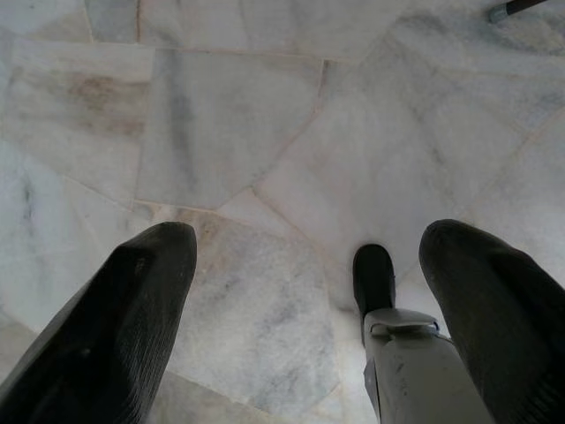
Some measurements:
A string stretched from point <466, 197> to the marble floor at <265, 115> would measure 402 millimetres.
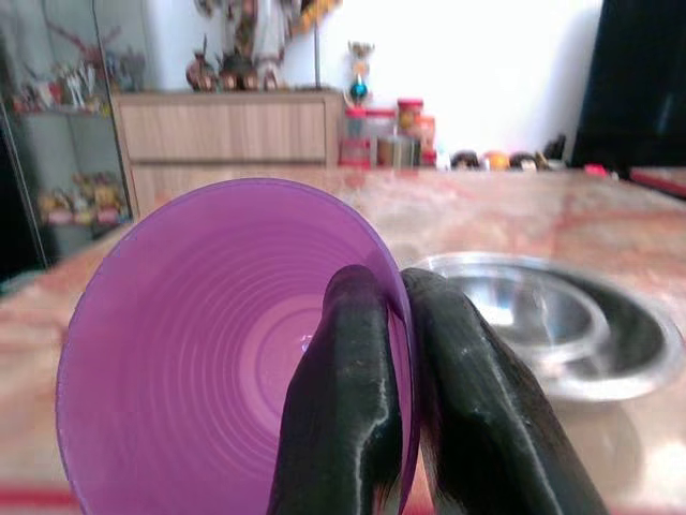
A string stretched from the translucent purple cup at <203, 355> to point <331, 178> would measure 728 millimetres.
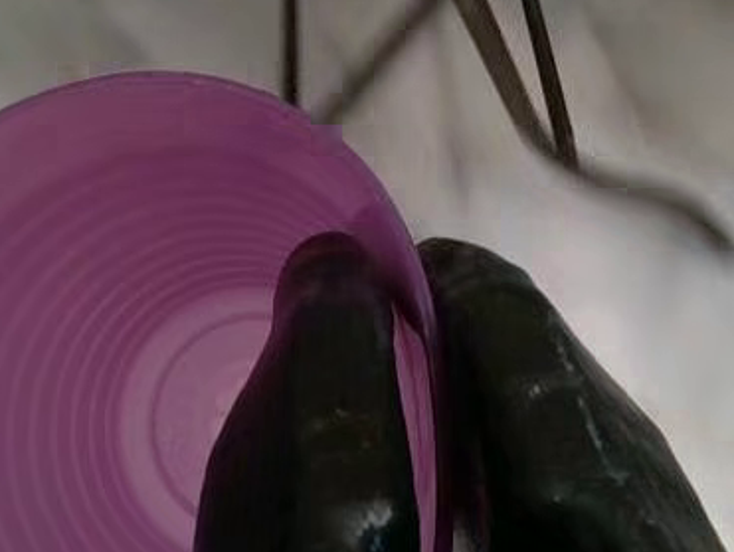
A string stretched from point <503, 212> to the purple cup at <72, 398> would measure 735 millimetres.
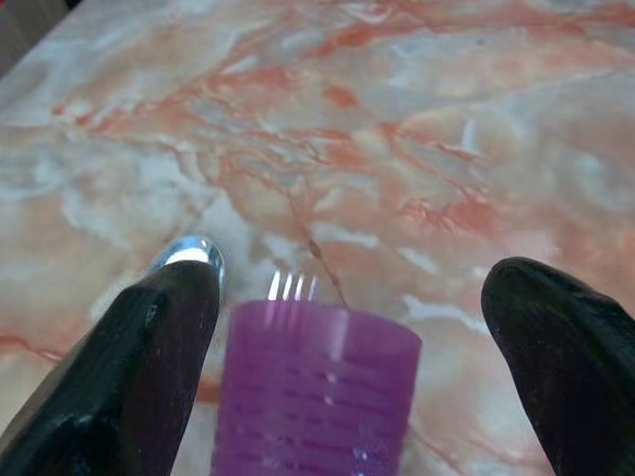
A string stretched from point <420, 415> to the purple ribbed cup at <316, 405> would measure 86 millimetres.
